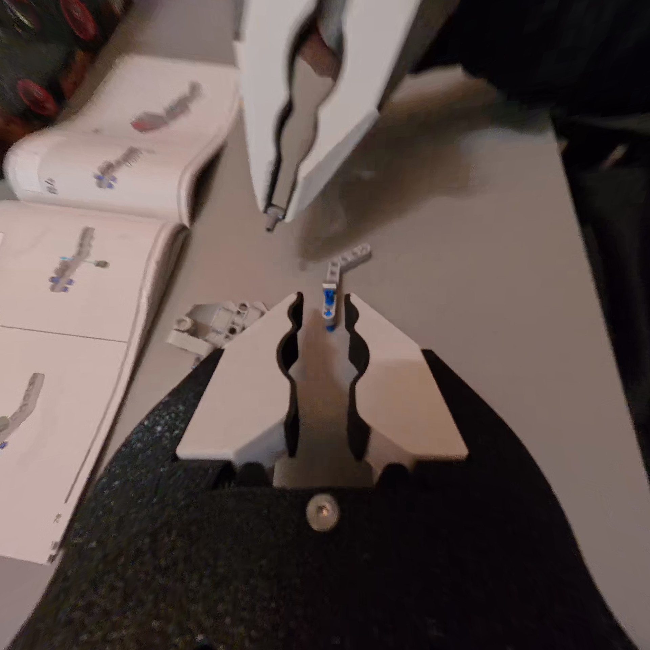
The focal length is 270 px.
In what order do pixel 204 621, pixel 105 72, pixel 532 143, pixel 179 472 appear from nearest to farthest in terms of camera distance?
pixel 204 621 < pixel 179 472 < pixel 532 143 < pixel 105 72

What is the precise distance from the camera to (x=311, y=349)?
0.552ft

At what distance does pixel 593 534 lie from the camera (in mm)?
136

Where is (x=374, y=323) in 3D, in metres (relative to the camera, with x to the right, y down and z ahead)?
(0.020, 0.000, 0.110)

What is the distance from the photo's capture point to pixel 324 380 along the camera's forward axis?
162mm

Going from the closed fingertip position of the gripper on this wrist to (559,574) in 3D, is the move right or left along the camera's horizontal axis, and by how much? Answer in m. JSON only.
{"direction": "right", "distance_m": 0.039}

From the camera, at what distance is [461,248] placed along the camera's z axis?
0.645 feet

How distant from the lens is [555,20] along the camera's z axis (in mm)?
178

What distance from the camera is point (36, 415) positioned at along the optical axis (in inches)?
5.84

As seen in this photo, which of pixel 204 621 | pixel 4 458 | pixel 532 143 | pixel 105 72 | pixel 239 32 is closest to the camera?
pixel 204 621

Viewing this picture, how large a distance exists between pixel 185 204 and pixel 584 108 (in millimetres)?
340

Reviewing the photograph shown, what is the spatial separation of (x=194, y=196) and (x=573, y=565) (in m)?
0.26

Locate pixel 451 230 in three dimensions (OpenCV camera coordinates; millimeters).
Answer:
(94, -70, 202)

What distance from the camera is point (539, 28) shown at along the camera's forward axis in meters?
0.18

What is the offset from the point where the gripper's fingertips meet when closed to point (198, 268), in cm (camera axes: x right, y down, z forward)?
(-8.7, -2.4, 3.4)

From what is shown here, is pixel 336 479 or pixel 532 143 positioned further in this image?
pixel 532 143

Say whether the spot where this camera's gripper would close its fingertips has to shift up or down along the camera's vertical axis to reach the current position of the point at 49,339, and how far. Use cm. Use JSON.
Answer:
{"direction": "down", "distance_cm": 2.3}

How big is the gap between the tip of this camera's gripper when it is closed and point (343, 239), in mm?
67

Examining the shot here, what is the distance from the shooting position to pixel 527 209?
0.690ft

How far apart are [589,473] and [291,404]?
0.577 ft

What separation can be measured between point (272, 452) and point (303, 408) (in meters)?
0.09

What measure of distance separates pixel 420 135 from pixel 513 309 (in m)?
0.17

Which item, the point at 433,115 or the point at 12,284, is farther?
the point at 433,115

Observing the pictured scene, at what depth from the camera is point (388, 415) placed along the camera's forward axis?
2.86 inches

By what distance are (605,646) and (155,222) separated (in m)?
0.24

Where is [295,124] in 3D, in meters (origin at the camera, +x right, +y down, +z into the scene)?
(-0.026, -0.176, 0.239)

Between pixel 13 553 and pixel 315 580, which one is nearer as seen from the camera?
pixel 315 580
